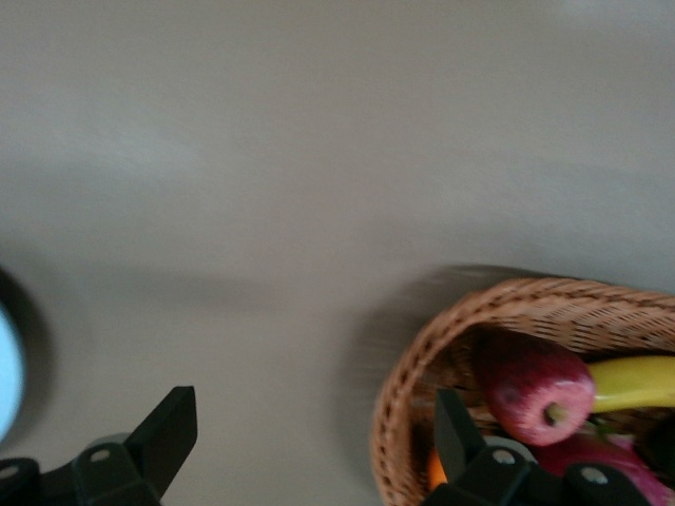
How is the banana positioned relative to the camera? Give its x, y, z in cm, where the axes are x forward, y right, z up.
(31.6, 22.7, -9.7)
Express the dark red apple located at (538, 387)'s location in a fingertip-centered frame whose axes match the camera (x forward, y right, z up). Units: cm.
(10.4, 14.1, -2.3)
